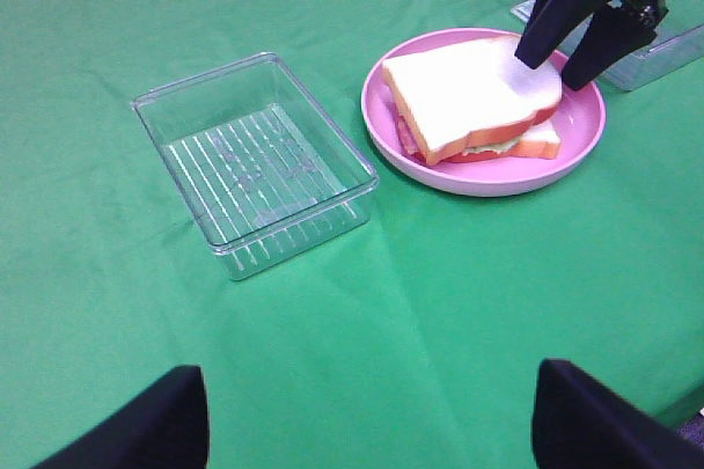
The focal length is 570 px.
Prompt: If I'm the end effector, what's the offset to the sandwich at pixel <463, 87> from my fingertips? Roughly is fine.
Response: right: 3 inches; up: 1 inch; forward: 16 inches

